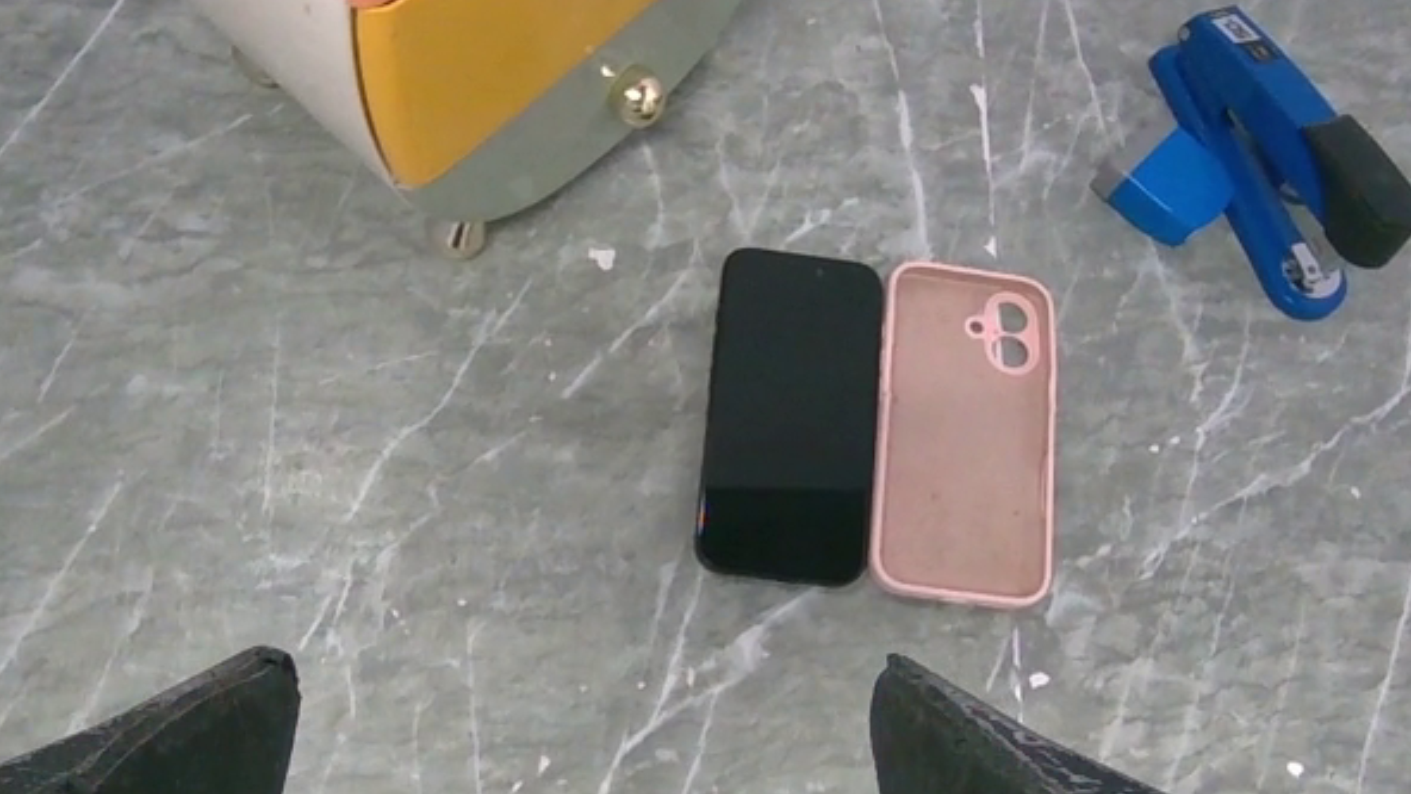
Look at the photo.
Is the pink phone case at pixel (971,368) small enough across to fit a 20 cm opening? Write 1 for yes and 0 for no. -> 1
